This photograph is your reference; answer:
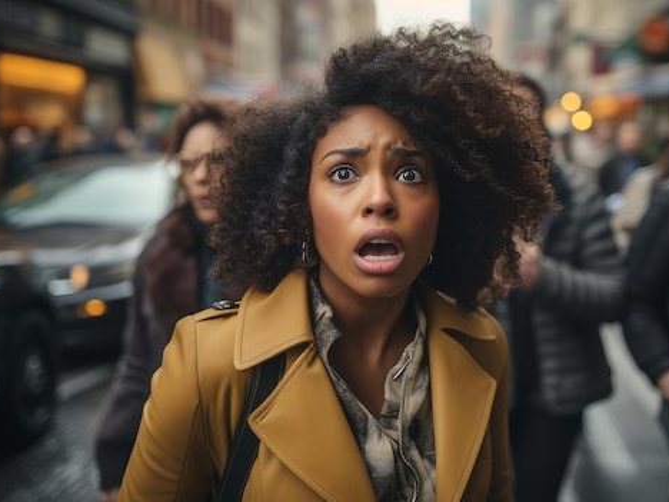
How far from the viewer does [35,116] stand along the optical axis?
2005 cm

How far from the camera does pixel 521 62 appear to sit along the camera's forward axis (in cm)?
6970

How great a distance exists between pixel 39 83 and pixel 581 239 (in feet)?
63.2

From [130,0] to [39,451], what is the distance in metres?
23.3

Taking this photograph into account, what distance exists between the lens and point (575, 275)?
313 cm

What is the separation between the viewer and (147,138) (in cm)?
2128

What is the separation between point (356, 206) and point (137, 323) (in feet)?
4.63

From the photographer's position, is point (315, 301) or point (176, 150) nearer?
point (315, 301)

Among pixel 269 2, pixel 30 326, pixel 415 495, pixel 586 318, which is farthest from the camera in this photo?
pixel 269 2

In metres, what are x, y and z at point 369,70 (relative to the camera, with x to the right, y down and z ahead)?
(0.07, -0.37, 1.80)

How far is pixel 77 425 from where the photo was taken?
6.15 m

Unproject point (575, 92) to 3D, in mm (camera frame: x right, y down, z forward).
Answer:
(8494, -5595, 30910)

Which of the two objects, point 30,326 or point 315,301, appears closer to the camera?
point 315,301

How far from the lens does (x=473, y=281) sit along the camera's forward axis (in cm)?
207

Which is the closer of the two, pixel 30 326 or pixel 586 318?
pixel 586 318

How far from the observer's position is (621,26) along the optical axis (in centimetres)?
4121

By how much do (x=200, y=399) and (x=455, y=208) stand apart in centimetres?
74

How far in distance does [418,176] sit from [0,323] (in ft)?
14.2

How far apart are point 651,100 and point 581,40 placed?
11.1 metres

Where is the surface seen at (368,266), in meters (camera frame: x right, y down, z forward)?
(0.07, 0.03, 1.71)

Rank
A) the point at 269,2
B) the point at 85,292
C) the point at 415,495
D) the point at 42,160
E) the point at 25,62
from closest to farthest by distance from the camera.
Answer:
the point at 415,495
the point at 85,292
the point at 42,160
the point at 25,62
the point at 269,2

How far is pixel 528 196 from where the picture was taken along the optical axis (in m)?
2.03

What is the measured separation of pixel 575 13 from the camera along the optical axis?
65566 mm
